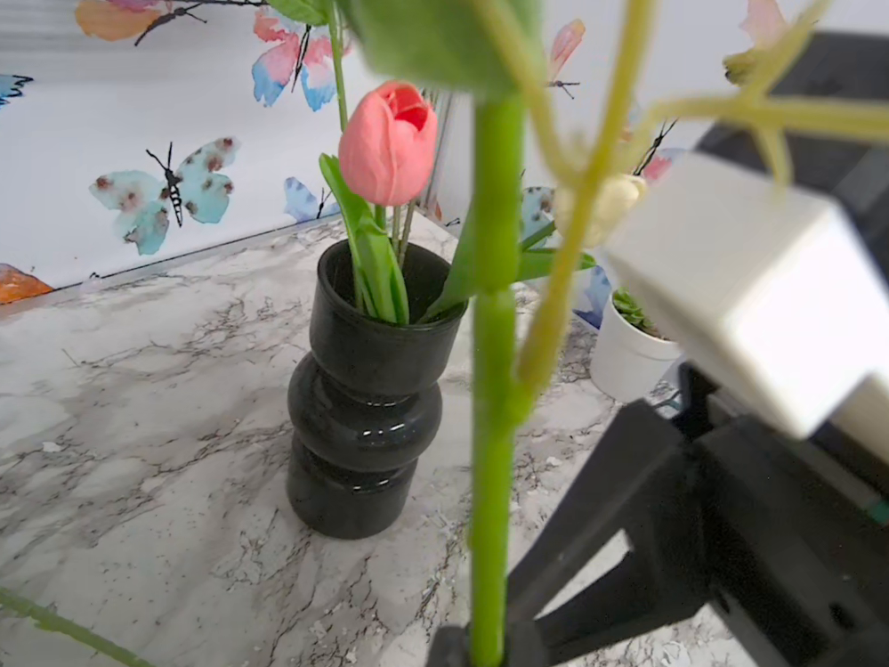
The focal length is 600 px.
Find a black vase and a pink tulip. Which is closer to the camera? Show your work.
Black vase: at (366, 380), depth ≈ 34.8 cm
Pink tulip: at (390, 132), depth ≈ 20.2 cm
Compare the depths: 20.2 < 34.8
Closer: pink tulip
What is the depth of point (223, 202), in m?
0.652
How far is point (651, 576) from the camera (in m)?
0.138
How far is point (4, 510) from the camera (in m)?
0.373
